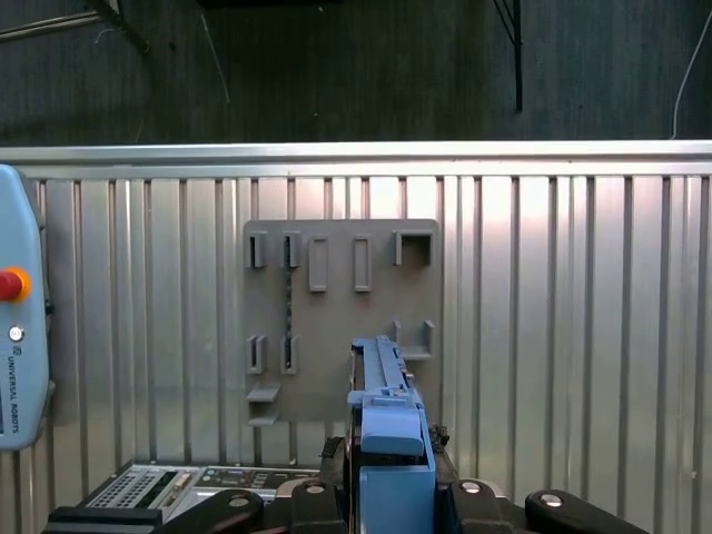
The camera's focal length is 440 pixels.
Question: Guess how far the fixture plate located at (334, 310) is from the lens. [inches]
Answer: 18.3

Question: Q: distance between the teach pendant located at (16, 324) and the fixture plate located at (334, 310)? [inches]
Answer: 12.7

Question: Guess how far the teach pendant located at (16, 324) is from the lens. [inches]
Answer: 17.4

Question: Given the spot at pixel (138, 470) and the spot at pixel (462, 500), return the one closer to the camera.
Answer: spot at pixel (462, 500)

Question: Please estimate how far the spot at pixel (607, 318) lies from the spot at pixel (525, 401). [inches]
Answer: 4.9

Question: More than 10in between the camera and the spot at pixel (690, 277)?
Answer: yes

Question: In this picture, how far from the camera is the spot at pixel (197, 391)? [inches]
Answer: 19.0

